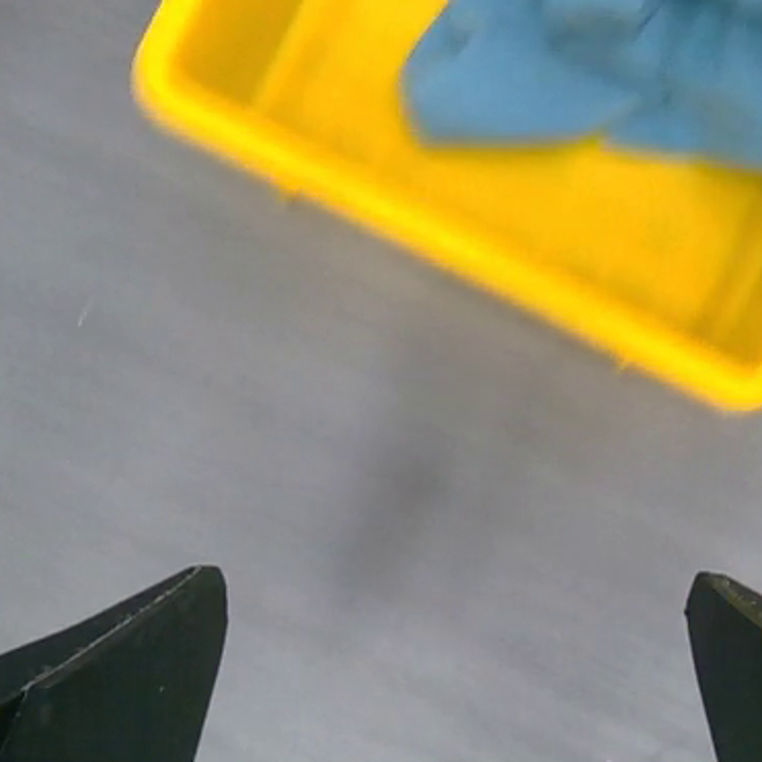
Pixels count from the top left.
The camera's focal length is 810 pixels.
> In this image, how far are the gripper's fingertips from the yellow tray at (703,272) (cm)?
Roughly 23 centimetres.
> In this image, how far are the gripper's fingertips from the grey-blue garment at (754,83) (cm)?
Roughly 24 centimetres.
